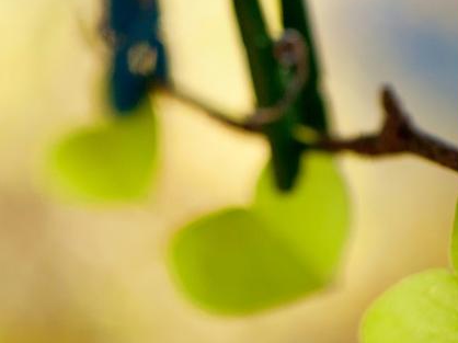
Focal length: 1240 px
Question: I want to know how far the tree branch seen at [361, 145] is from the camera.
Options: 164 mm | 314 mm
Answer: 164 mm

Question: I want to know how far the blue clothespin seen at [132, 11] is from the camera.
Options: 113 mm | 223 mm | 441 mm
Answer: 223 mm

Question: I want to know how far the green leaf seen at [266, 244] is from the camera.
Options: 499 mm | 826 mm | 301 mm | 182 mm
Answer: 182 mm

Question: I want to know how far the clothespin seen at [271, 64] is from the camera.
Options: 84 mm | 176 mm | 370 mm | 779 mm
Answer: 176 mm

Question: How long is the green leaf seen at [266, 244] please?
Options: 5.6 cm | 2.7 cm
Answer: 2.7 cm

